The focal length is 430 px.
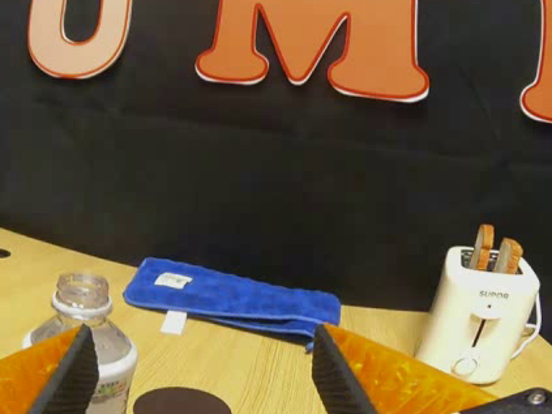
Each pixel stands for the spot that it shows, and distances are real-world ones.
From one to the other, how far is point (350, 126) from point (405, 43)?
0.15 meters

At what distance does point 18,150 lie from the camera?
0.68m

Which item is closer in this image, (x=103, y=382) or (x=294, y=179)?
(x=103, y=382)

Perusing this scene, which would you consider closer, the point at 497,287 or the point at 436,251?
the point at 497,287

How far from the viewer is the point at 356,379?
0.12 meters

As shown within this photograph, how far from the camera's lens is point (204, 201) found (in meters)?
0.62

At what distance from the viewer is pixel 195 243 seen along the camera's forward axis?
64.5 centimetres

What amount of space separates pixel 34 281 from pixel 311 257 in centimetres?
41.9

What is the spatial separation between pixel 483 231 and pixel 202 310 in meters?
0.37

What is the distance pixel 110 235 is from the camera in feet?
2.22

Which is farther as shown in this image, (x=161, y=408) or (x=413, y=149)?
(x=413, y=149)

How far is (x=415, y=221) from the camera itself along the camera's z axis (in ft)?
1.85

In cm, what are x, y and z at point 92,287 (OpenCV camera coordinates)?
(-8.0, 4.3, 17.1)

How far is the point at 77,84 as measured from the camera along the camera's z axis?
62.3 cm

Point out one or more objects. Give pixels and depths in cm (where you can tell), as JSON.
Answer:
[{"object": "coaster", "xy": [182, 410], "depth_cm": 34.1}, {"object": "bottle", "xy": [95, 400]}]

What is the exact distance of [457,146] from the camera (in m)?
0.52

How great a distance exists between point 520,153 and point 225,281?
1.547 ft

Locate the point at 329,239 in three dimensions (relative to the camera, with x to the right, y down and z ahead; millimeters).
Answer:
(78, 54, 599)
